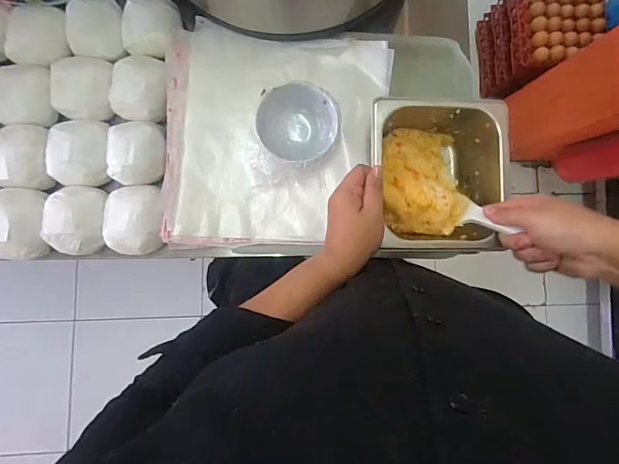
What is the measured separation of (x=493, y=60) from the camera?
123.0cm

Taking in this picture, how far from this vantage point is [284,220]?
0.52 meters

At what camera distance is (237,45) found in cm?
50.5

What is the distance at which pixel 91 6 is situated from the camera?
18.95 inches

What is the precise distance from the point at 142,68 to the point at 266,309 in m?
0.34

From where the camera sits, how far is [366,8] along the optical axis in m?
0.49

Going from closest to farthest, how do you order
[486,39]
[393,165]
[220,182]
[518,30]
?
[393,165] → [220,182] → [518,30] → [486,39]

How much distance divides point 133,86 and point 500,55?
3.796ft

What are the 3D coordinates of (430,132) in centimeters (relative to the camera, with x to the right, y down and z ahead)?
(16.1, -13.3, 50.3)

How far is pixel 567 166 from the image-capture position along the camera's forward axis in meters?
1.09

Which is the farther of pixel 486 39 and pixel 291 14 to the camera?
pixel 486 39

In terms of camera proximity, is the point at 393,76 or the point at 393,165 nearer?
the point at 393,165

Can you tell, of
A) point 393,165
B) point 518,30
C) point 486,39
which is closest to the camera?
point 393,165

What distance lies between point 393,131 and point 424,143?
0.04 metres

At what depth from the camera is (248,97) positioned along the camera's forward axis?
0.51 m

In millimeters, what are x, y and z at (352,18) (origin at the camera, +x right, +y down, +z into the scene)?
(58, -288, 502)

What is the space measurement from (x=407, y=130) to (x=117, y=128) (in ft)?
1.18

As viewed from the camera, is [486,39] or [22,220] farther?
[486,39]

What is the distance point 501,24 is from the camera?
1.16 meters

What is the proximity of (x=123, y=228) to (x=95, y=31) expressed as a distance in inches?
9.81

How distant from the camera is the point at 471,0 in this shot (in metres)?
1.39

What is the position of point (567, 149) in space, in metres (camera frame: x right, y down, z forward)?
(0.728, -0.234, 1.050)

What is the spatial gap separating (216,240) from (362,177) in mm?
204
